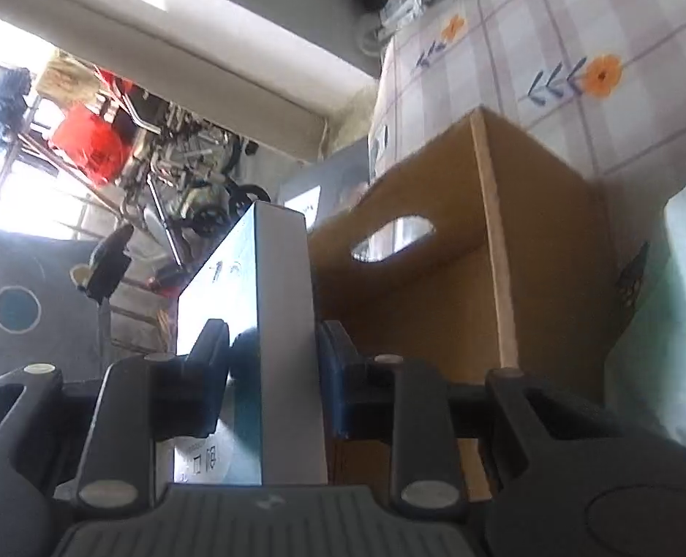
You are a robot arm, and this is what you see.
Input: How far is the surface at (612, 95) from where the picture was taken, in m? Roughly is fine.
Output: 0.36 m.
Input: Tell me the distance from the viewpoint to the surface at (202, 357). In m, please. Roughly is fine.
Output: 0.10 m.
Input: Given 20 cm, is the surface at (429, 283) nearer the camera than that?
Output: No.
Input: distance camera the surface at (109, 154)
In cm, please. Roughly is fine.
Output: 225 cm.
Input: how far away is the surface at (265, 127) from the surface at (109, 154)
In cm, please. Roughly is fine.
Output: 80 cm.
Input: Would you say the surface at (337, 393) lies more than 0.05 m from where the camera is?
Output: Yes.
